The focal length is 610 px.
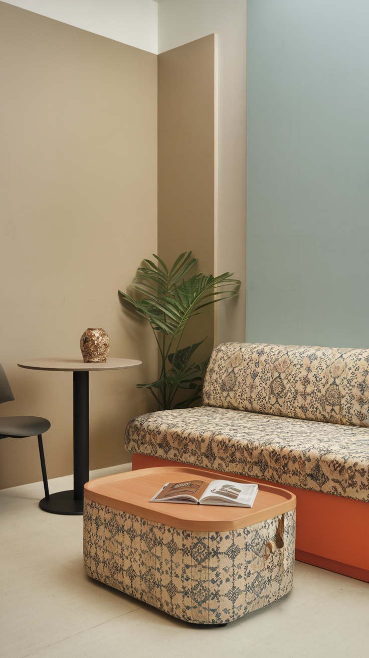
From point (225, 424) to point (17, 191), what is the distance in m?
1.89

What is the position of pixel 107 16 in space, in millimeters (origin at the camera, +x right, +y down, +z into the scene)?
(-532, -2157, 4211)

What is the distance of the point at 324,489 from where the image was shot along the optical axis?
2.56m

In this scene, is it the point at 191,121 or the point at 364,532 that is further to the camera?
the point at 191,121

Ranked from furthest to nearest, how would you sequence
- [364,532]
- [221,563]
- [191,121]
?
[191,121], [364,532], [221,563]

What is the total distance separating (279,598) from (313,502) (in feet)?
1.71

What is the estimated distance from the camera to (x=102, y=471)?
13.5ft

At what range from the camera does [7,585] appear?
239cm

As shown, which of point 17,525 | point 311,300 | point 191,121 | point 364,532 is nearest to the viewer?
point 364,532

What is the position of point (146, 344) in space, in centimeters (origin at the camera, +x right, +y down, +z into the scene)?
(-28, 11, 449)

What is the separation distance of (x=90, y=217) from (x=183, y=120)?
1.00 m

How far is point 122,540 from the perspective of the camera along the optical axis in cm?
224

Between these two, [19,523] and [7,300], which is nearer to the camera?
[19,523]

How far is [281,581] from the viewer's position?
220 cm

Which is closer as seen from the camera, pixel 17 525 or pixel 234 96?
pixel 17 525

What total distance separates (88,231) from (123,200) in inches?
15.5

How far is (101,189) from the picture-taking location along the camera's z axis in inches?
164

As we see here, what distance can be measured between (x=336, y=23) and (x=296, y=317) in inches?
66.3

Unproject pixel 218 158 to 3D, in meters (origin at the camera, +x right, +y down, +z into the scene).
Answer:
(0.23, -1.17, 4.16)

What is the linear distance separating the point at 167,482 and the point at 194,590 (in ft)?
1.95

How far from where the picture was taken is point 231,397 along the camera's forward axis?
371cm

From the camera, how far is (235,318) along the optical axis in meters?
4.09

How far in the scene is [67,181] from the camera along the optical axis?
3975mm
